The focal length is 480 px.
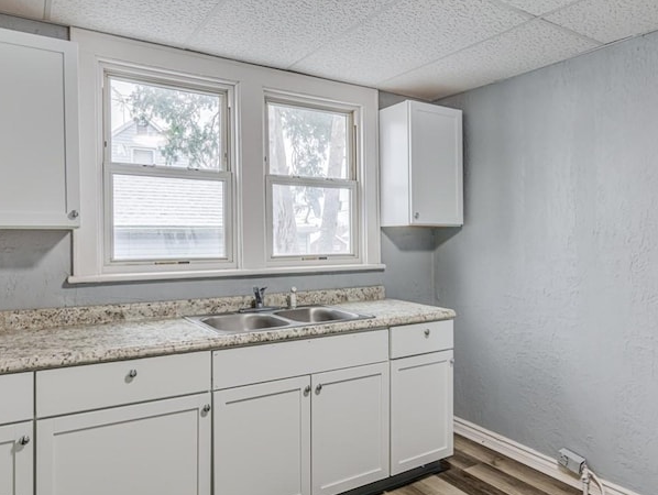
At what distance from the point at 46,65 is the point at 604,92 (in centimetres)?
260

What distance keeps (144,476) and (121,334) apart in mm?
567

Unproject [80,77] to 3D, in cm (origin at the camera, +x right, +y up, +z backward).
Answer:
(-117, 80, -226)

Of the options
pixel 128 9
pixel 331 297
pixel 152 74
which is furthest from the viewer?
pixel 331 297

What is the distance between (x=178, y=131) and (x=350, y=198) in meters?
1.16

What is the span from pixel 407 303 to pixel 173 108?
178cm

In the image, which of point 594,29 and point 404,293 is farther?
point 404,293

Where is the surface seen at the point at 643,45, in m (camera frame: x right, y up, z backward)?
(1.50, 0.96, -2.32)

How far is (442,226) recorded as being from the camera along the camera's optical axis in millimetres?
3164

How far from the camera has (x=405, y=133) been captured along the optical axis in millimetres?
2986

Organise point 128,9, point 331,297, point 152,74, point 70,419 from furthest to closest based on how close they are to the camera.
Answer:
point 331,297
point 152,74
point 128,9
point 70,419

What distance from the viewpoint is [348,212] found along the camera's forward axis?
10.4 ft

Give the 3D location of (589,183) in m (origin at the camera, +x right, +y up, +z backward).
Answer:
(1.37, 0.34, -2.54)

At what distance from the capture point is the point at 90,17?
2.12 meters

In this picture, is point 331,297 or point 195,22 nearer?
point 195,22

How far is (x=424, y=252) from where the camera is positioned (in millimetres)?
3461

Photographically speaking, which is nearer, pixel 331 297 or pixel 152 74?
pixel 152 74

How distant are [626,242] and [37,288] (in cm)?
282

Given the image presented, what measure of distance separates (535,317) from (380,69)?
1718mm

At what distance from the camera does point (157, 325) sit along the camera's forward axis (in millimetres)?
2224

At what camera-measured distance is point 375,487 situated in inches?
95.7

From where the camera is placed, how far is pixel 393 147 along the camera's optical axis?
3082 mm

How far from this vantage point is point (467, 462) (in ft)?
9.23
